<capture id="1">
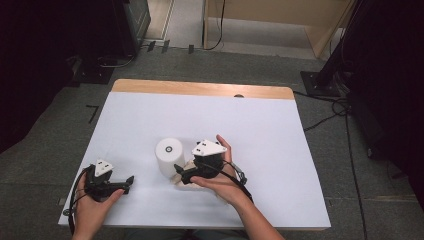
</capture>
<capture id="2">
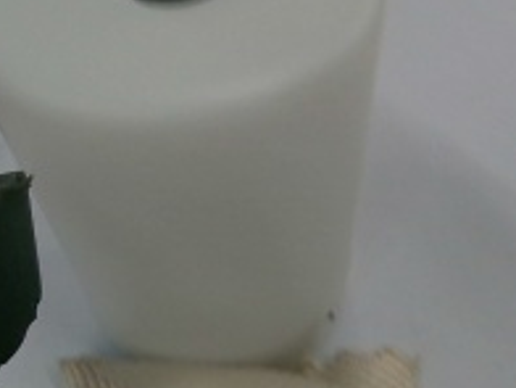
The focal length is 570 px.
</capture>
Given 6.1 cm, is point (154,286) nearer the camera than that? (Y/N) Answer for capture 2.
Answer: N
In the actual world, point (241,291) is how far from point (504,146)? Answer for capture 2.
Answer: approximately 14.9 cm
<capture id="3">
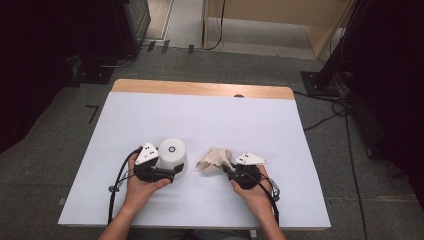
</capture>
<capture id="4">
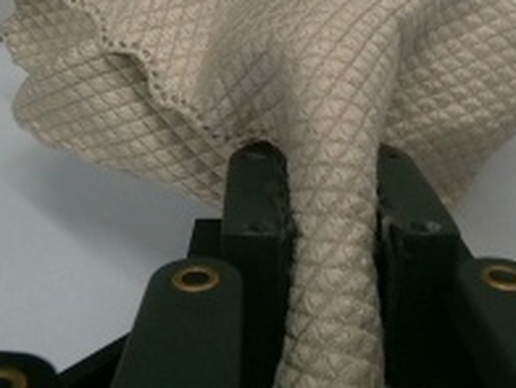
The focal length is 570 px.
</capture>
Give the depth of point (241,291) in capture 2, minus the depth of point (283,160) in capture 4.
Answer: 5.2 cm
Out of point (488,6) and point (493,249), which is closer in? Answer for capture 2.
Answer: point (493,249)
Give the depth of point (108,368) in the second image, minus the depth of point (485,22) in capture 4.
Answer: 6.7 cm
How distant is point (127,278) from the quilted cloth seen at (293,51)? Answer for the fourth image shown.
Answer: approximately 7.7 cm
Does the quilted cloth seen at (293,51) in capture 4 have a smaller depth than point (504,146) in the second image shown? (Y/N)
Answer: Y
